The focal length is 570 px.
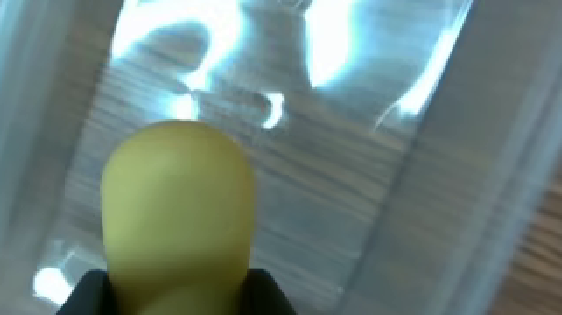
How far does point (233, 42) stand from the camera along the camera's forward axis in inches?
11.18

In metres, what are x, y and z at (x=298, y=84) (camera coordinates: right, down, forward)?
(0.008, -0.037, 0.289)

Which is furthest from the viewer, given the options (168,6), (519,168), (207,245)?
(519,168)

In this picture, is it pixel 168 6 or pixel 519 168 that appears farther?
pixel 519 168

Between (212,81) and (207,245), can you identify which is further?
(212,81)

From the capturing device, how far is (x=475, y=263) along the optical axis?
309 millimetres

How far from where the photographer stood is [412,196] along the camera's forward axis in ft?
0.991

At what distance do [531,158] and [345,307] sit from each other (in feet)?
0.381

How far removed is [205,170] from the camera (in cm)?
7.9

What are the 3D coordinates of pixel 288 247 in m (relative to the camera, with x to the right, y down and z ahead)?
(0.002, 0.046, 0.306)

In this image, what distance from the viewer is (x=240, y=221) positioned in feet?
0.275

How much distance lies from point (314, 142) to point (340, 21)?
0.061 metres

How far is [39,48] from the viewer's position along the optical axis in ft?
0.935

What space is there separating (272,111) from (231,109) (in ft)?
0.067

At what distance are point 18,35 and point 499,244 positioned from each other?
0.268 meters

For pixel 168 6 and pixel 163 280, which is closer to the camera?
pixel 163 280

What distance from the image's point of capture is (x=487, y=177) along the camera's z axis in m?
0.300

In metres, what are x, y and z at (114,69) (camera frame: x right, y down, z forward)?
(-0.087, -0.046, 0.287)

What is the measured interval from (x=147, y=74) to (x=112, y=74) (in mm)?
19

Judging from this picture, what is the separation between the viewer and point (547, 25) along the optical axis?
0.937 ft

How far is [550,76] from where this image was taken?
291 mm

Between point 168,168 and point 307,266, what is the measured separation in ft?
0.786

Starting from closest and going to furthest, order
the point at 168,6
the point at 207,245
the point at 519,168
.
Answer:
the point at 207,245 < the point at 168,6 < the point at 519,168
